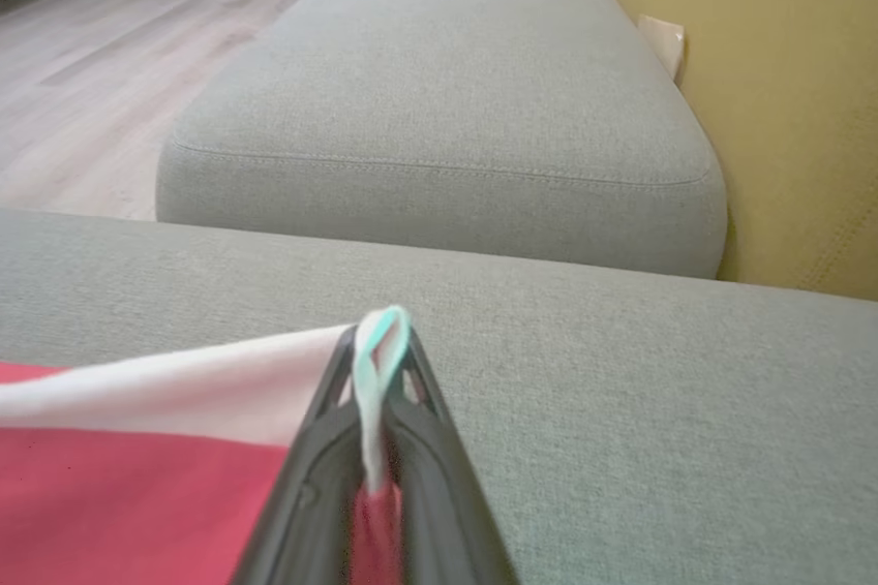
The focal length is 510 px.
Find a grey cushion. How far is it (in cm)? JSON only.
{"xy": [451, 114], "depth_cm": 47.5}
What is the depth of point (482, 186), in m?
0.447
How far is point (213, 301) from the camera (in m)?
0.258
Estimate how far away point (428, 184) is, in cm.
45.3
